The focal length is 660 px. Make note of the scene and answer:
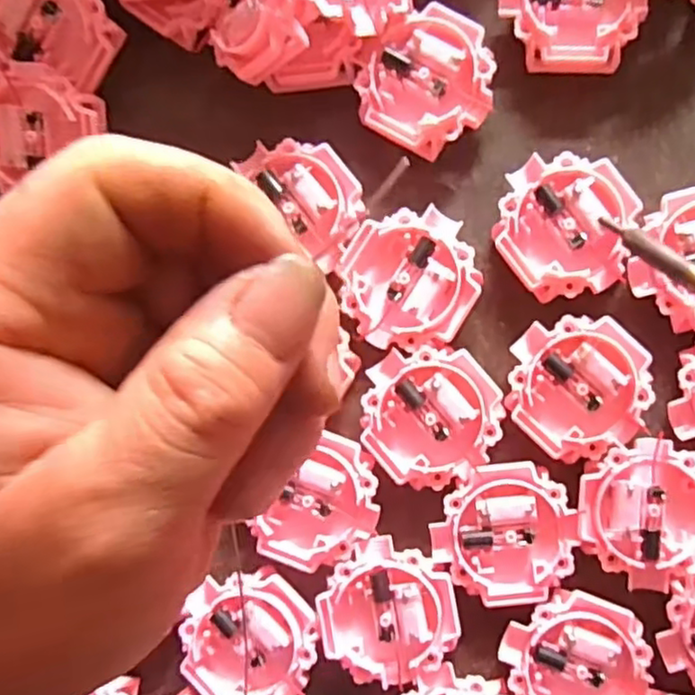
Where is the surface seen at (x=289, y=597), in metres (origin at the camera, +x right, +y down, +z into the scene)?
(-0.022, 0.096, 0.250)

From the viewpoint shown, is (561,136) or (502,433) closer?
(502,433)

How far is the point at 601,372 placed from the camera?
0.780 feet

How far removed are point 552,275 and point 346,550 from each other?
0.432 feet

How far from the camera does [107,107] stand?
301 mm

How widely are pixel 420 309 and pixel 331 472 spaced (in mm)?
71

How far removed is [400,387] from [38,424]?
0.151 meters

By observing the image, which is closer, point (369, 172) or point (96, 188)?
point (96, 188)

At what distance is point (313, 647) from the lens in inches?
9.73

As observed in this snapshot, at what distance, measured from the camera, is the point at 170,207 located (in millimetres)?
128

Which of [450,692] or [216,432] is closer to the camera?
[216,432]

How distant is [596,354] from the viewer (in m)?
0.239

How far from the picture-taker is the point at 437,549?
246 mm

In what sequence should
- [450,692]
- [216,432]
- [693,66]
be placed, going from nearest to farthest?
[216,432] → [450,692] → [693,66]

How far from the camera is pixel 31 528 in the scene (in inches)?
4.46

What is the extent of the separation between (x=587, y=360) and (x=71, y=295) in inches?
7.04

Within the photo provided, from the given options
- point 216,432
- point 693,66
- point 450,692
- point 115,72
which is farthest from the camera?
point 115,72

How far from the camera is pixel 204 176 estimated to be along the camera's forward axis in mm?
128

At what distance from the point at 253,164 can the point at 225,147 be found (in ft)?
0.090

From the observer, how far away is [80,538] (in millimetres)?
113

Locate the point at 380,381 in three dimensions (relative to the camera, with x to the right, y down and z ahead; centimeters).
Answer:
(1.3, 1.4, 25.7)

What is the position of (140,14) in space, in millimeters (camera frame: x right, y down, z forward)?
(-79, -129, 300)

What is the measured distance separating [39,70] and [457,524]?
24.0 centimetres
